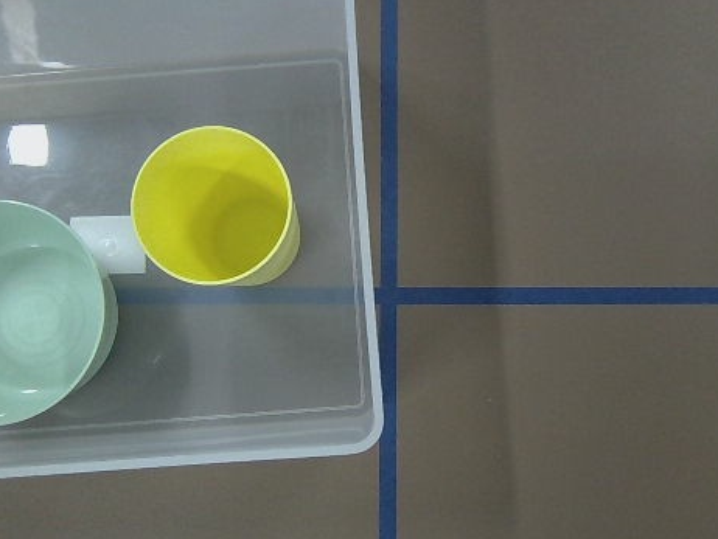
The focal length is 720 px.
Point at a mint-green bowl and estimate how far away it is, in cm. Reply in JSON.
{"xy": [8, 309], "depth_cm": 42.5}
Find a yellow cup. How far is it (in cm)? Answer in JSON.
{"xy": [212, 207], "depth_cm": 41.7}
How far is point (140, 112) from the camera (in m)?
0.435
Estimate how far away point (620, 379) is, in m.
0.420
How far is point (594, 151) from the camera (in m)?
0.431
